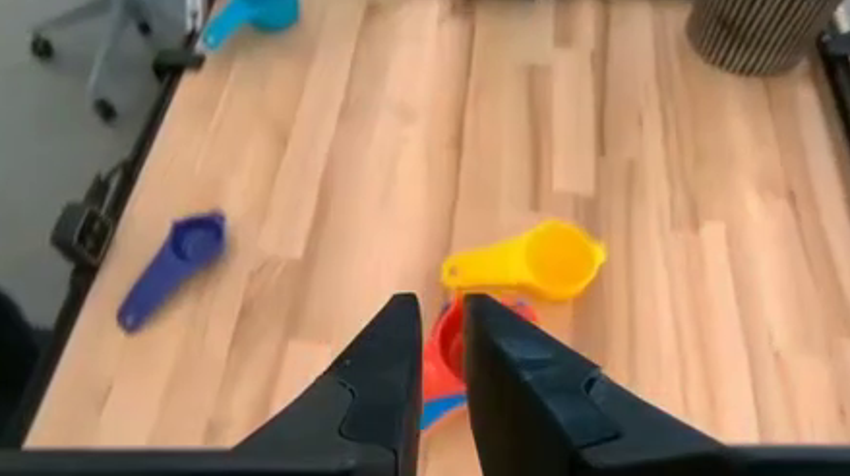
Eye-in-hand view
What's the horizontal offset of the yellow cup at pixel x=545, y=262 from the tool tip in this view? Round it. Approximately 12 cm right.
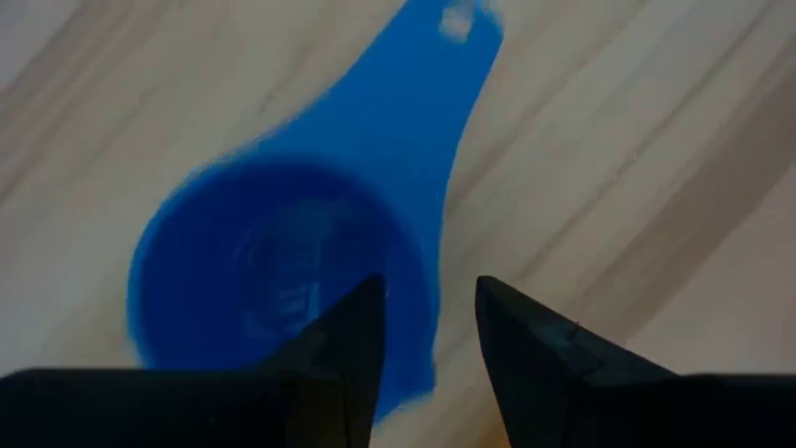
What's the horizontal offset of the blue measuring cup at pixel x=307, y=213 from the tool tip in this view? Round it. Approximately 4 cm left.
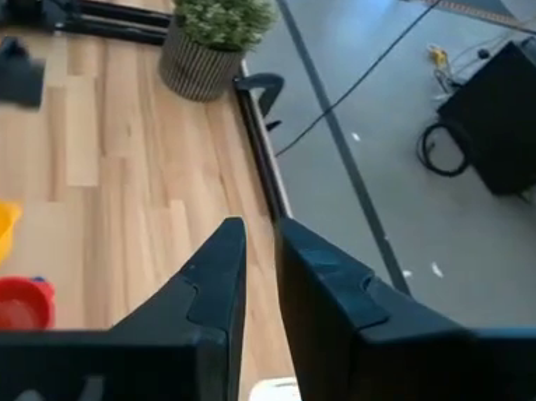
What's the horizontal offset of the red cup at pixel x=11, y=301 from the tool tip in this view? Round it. Approximately 22 cm left.
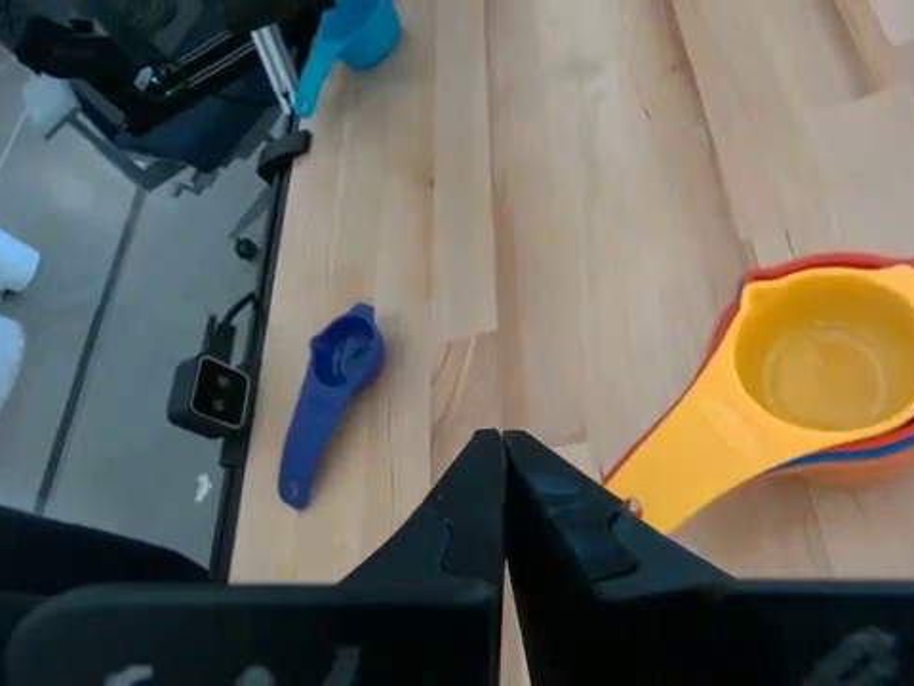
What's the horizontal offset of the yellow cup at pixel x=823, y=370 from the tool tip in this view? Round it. Approximately 13 cm right.
